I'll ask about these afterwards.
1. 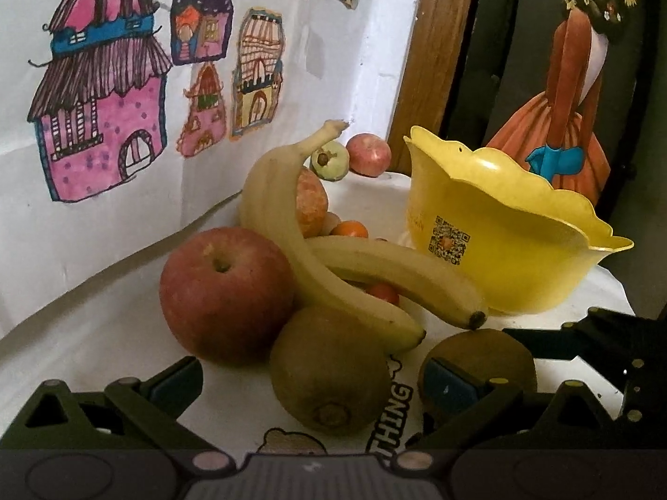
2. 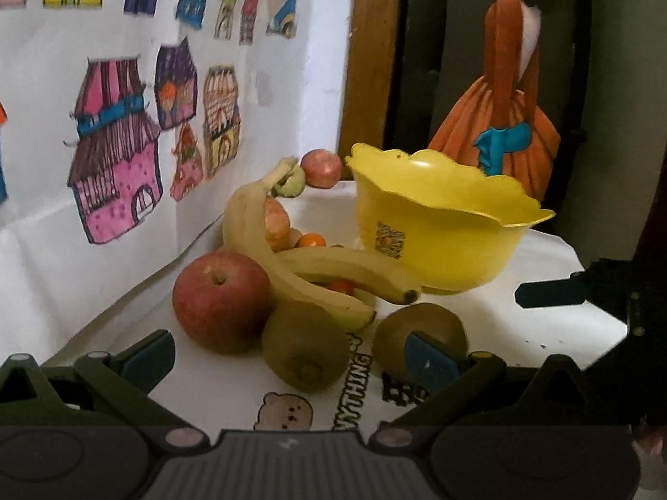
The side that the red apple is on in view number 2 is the left.
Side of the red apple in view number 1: left.
